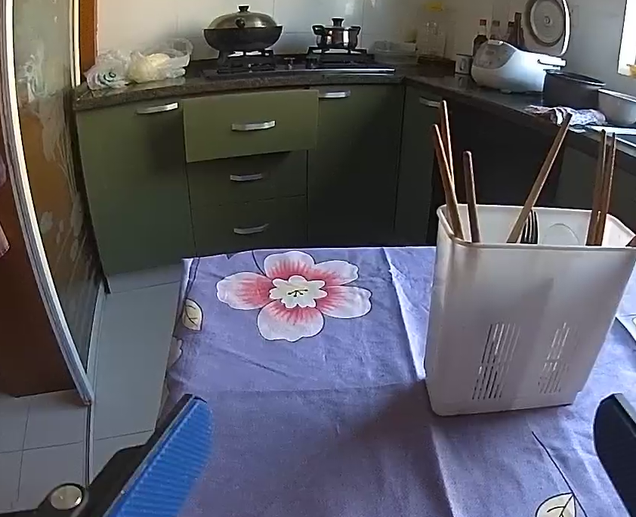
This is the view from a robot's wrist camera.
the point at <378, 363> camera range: 0.4 m.
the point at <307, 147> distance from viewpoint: 1.6 m.
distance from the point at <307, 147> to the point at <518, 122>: 0.8 m.
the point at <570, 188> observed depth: 1.0 m.
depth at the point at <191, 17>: 1.9 m.
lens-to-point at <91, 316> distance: 1.5 m.
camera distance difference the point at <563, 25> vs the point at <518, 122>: 0.2 m.
